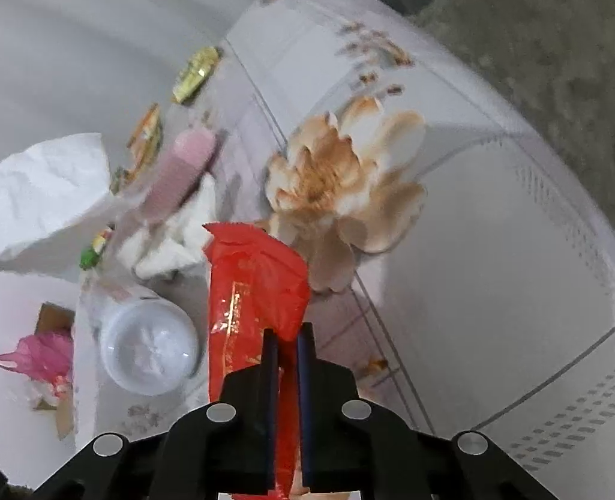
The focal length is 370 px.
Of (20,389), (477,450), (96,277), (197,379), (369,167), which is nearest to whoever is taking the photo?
(477,450)

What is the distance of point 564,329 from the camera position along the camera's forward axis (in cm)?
9.5

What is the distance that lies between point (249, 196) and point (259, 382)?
0.175m

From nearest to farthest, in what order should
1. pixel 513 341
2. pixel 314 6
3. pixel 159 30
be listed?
1. pixel 513 341
2. pixel 314 6
3. pixel 159 30

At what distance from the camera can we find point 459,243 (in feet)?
0.423

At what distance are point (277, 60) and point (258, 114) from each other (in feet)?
0.188

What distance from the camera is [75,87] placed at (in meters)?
0.871

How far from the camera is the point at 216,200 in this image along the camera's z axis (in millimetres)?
286

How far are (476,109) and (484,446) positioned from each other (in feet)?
0.484

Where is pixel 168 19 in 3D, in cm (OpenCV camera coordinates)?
(-38.9, -65.7, 85.1)

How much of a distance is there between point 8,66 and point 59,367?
108.5cm

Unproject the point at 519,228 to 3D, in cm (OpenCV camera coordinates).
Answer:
(7.7, -0.8, 11.8)

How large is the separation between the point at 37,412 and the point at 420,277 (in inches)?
68.38

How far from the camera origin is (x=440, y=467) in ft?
0.217

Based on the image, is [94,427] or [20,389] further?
[20,389]

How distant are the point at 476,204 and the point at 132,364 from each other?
203 mm

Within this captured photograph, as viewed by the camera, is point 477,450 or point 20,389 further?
point 20,389

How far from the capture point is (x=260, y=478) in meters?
0.064

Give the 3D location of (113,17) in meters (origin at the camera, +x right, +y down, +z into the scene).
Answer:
(-0.538, -0.654, 0.782)

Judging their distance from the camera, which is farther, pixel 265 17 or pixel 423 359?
pixel 265 17

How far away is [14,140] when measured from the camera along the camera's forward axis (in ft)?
2.912

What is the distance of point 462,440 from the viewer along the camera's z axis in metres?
0.068

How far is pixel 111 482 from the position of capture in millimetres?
53
